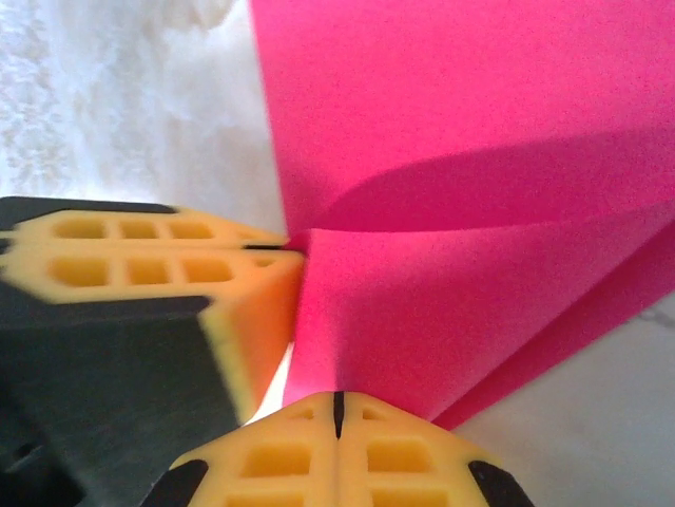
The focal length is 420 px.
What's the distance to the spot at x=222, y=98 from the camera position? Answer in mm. 129 mm.
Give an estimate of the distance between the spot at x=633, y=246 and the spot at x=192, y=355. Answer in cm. 7.6 cm.
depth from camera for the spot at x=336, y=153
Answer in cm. 9.9 cm.
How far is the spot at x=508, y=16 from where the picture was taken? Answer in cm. 6.8 cm.
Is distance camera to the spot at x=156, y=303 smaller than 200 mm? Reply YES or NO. YES.
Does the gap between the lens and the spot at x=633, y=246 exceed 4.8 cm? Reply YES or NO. YES.
